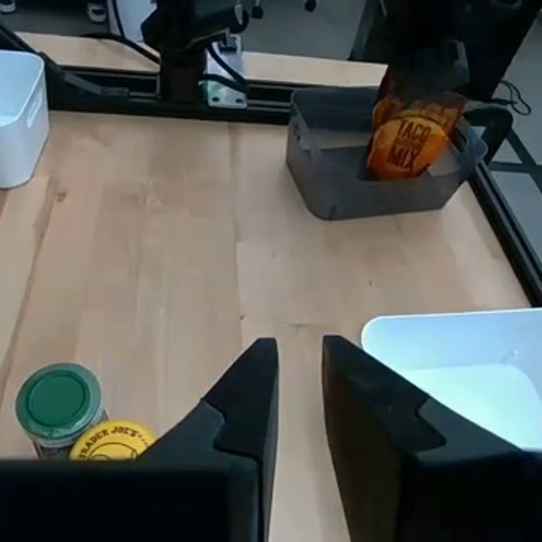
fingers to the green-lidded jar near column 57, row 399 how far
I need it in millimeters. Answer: Distance is 202 mm.
